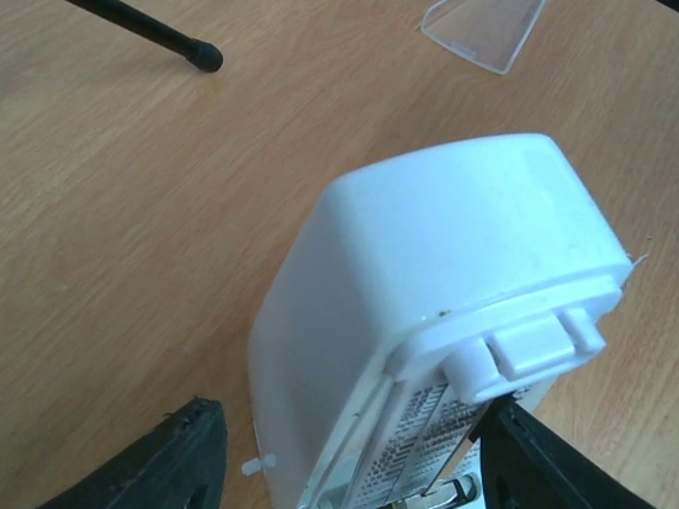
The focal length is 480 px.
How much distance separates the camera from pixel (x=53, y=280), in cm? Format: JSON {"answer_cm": 26.5}
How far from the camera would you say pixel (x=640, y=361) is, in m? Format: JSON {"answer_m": 0.263}
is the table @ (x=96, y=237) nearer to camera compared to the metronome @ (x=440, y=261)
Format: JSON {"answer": false}
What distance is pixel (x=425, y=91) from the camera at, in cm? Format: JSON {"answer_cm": 35.1}
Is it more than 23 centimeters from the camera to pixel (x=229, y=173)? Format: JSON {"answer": true}
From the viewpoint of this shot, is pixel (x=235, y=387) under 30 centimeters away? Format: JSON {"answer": true}
